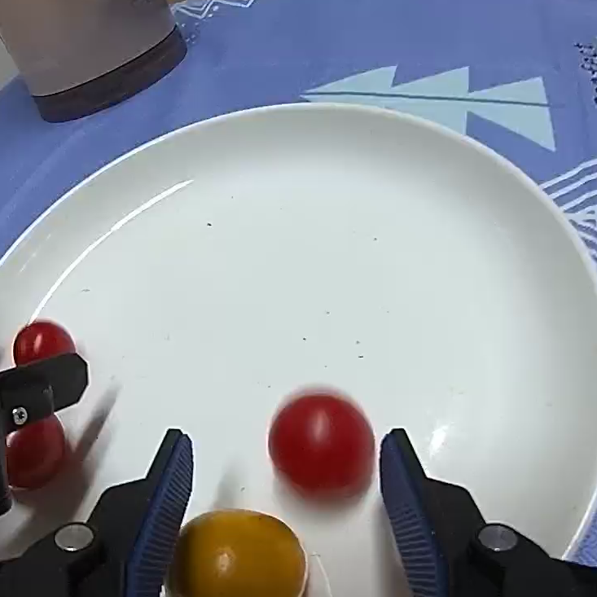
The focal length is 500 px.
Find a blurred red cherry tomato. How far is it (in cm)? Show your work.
Pixel: (321, 443)
Endpoints: (318, 498), (324, 391)
Size in the image = sqrt((324 - 318)^2 + (498 - 391)^2) = 107 px
Real size: about 3.0 cm
Distance from the camera = focal length * real size / size in the image = 500 * 3.0 / 107 = 14.0 cm
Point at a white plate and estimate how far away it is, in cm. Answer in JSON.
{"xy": [292, 190], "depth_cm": 23.3}
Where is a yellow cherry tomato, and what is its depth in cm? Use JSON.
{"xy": [237, 587], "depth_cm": 10.6}
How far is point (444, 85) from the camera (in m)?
0.291
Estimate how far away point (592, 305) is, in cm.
13.6
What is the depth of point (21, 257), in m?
0.220
